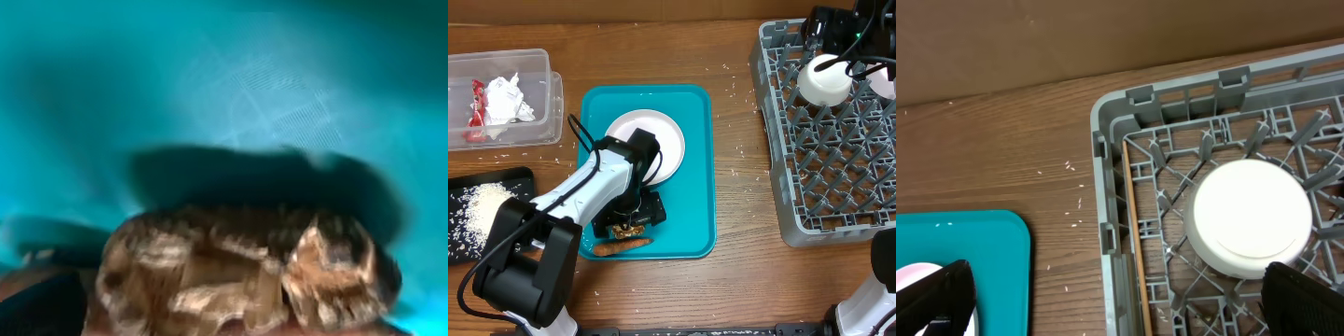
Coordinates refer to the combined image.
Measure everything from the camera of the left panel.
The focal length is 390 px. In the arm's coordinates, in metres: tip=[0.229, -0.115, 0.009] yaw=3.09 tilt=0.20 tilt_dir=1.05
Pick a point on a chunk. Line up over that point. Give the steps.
Chunk: at (249, 279)
Going straight down, the gripper lands at: (270, 292)
Gap right in the picture ≈ -0.004 m
Gap up in the picture ≈ 0.006 m
Picture right, in the arm's axes = (cos(yaw), sin(yaw)) = (cos(3.09), sin(3.09)) = (-0.999, 0.052)
Picture up, in the arm's axes = (-sin(yaw), cos(yaw)) = (-0.052, -0.999)
Move = gap right × picture right + gap up × picture up = -0.004 × (-0.999, 0.052) + 0.006 × (-0.052, -0.999) = (0.004, -0.006) m
Target = tip + move = (0.229, -0.115) + (0.004, -0.006) = (0.233, -0.121) m
Distance to move = √(0.004² + (-0.006)²) = 0.007 m
Lined up already (within 0.02 m)? 0.007 < 0.02, so yes
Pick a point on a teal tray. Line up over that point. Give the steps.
Teal tray: at (369, 79)
Going straight down, the gripper lands at: (270, 292)
Gap right in the picture ≈ 0.018 m
Gap up in the picture ≈ 0.050 m
Picture right, in the arm's axes = (cos(yaw), sin(yaw)) = (cos(3.09), sin(3.09)) = (-0.999, 0.052)
Picture up, in the arm's axes = (-sin(yaw), cos(yaw)) = (-0.052, -0.999)
Move = gap right × picture right + gap up × picture up = 0.018 × (-0.999, 0.052) + 0.050 × (-0.052, -0.999) = (-0.021, -0.049) m
Target = tip + move = (0.229, -0.115) + (-0.021, -0.049) = (0.208, -0.164) m
Distance to move = √((-0.021)² + (-0.049)²) = 0.053 m
Lined up already (within 0.02 m)? 0.053 ≥ 0.02, so no
